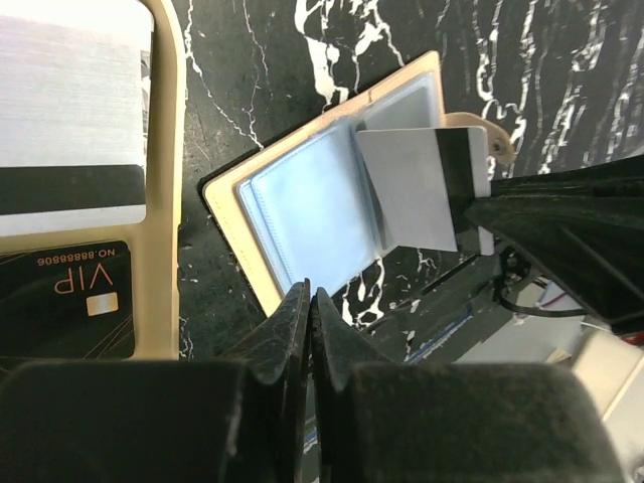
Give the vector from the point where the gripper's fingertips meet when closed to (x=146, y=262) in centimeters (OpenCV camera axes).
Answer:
(-6.4, -1.2, 0.4)

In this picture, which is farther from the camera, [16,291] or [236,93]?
[236,93]

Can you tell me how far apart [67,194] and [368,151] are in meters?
0.139

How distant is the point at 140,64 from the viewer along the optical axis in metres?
0.108

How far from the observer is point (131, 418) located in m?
0.031

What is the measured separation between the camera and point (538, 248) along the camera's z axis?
0.176 metres

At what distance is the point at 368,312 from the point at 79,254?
0.194 m

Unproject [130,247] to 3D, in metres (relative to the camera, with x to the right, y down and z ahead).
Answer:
(-0.072, 0.001, 0.154)

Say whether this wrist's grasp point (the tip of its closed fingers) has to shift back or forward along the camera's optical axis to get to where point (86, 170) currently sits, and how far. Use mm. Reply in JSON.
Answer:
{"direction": "back", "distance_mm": 40}

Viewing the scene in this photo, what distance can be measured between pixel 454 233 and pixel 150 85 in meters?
0.151

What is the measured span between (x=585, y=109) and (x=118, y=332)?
0.440 metres

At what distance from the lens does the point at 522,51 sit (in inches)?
11.03

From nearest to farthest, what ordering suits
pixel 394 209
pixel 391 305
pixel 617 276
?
pixel 617 276 → pixel 394 209 → pixel 391 305

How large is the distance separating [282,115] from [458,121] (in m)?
0.125

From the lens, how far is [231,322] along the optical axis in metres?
0.211

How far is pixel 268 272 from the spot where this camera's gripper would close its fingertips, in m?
0.062

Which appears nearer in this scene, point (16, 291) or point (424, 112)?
point (16, 291)

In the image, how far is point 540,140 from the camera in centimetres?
34.6

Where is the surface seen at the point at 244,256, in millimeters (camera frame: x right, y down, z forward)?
(-35, 6, 194)

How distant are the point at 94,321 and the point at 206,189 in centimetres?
7.0

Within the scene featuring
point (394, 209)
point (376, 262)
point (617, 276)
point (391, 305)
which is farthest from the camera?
point (391, 305)

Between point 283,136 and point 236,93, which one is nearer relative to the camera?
point 236,93

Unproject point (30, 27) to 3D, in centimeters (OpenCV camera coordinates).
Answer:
(-6.7, -5.1, 9.2)

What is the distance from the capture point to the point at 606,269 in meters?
0.164

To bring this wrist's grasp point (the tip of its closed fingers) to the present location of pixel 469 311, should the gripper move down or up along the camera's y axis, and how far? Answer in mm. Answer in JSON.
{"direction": "down", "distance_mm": 47}

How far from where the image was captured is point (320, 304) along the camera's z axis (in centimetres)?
12.0

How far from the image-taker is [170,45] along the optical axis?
0.352 ft
